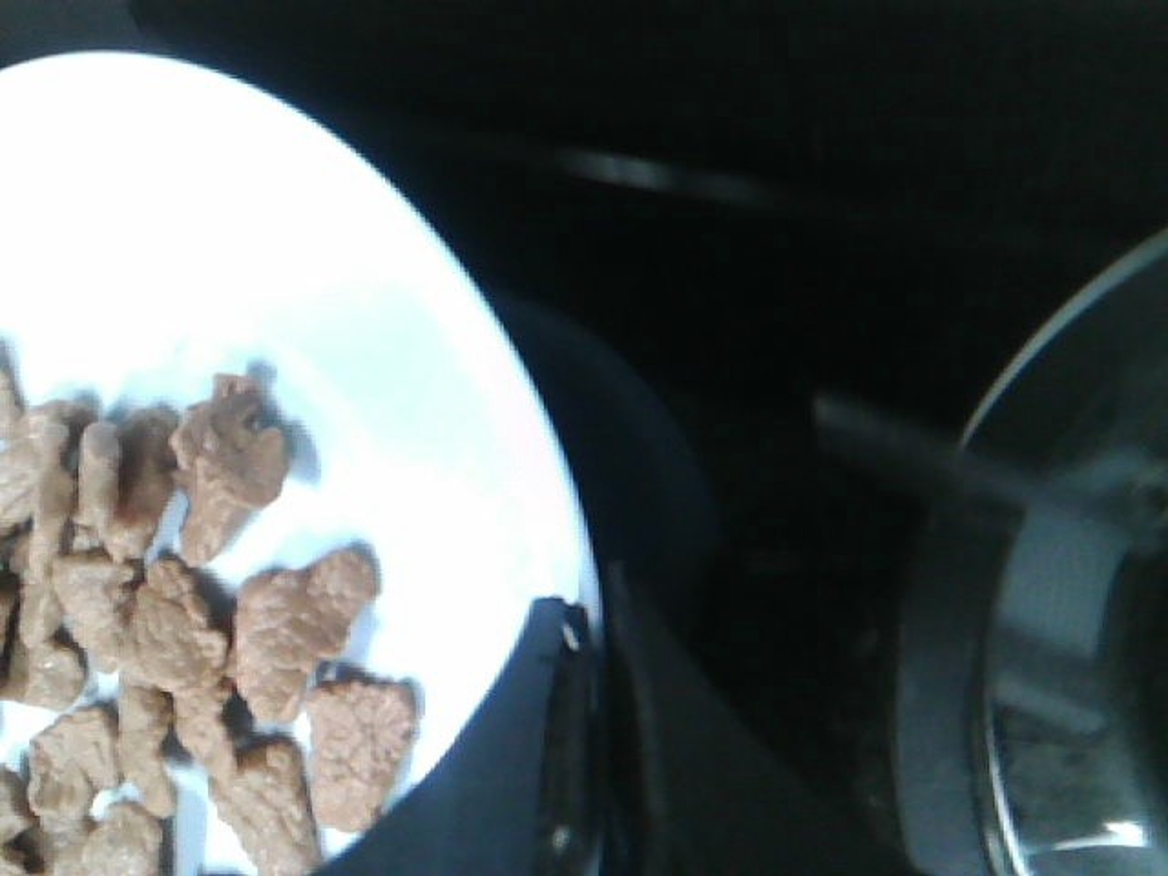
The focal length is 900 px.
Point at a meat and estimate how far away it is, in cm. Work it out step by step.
Position in the image: (294, 615)
Edge pixels: (239, 691), (342, 549)
Apparent span = √((342 - 239)² + (691 - 549)²) = 175 px
Physical span ≈ 2.9 cm
Depth = focal length × physical span / apparent span = 900 × 2.9 / 175 = 14.9 cm
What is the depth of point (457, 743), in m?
0.080
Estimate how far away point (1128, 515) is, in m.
0.132
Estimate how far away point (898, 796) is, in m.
0.137
